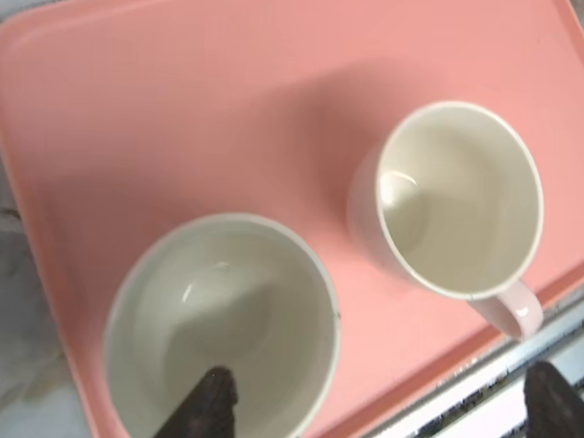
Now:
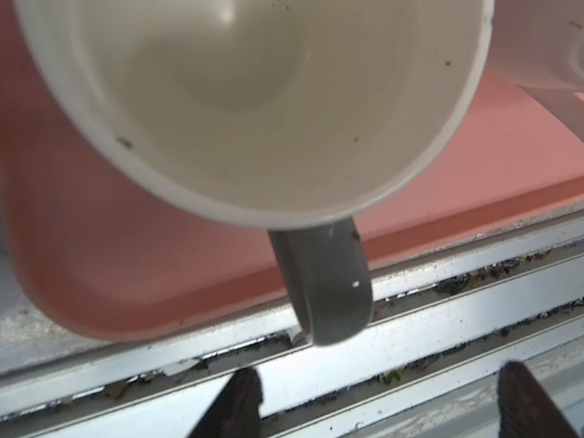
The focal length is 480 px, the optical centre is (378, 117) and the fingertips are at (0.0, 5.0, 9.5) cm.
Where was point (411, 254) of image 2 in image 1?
[389, 415]
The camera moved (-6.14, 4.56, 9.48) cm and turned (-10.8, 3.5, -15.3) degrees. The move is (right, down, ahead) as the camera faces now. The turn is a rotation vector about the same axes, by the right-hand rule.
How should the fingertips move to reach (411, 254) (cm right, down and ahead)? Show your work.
In image 1: (389, 415)
Lens distortion: small
Without the rotation = (389, 415) rotated by (10.8, -3.5, 15.3) degrees = (299, 293)
Parallax in x = 299 − 411 = -112 px
Pixels from centre = 299 − 378 = -79 px
Depth = (focal length × move right − pixels from centre × move ahead) ÷ parallax = (480 × (-6.14) − (-79) × 9.48) ÷ (-112) = (-2947.2 − (-748.92)) ÷ (-112) = -2198.28 ÷ (-112) = 19.6 cm
Right of the camera ≈ 1.4 cm
Down from the camera ≈ 5.2 cm
From the fingertips = (right, down, depth) − fingertips = (1.4, 5.2, 19.6) − (0.0, 5.0, 9.5) = (1.4, 0.2, 10.1) cm
Between the fingers? no
